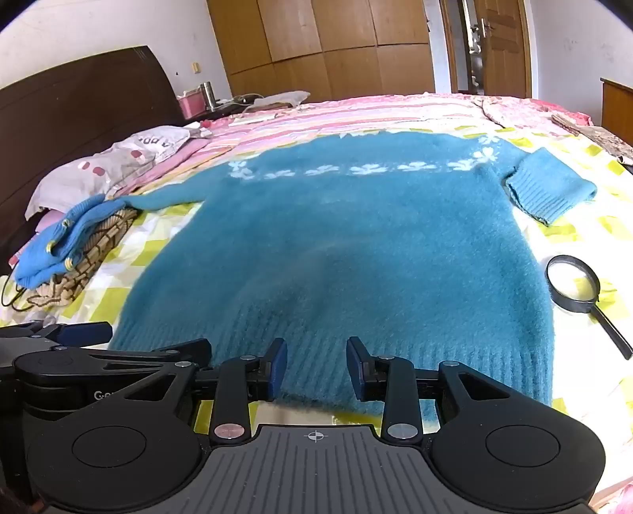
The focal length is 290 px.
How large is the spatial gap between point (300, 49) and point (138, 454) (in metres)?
2.562

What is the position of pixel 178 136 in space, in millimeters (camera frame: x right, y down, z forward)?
(-499, -494, 894)

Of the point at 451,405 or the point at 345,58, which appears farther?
the point at 345,58

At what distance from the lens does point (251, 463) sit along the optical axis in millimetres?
47

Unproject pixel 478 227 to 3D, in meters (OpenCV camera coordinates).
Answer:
(0.163, -0.047, 0.264)

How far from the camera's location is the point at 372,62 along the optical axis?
184.3 cm

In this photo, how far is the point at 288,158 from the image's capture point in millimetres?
516

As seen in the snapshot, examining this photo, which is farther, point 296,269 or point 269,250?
point 269,250

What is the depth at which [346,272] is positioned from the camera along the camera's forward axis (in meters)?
0.252

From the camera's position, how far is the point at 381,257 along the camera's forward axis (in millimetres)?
260

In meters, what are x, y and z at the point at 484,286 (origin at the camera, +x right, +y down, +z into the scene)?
(0.137, 0.010, 0.215)

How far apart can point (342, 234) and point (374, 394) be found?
222mm

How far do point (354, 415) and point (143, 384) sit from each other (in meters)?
0.132

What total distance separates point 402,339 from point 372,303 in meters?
0.041

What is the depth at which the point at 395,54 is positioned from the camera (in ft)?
5.798

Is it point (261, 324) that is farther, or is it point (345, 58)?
point (345, 58)

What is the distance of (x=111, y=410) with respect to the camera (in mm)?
54

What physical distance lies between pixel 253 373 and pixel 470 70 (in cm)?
464.7

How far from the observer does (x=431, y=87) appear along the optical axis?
190.1 centimetres

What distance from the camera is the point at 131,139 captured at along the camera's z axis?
814 millimetres

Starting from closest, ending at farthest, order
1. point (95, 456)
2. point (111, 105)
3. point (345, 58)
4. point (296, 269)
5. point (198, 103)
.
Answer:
point (95, 456), point (296, 269), point (111, 105), point (198, 103), point (345, 58)

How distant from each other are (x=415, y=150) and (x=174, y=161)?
777 mm

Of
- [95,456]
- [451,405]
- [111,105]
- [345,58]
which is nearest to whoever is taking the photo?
[95,456]
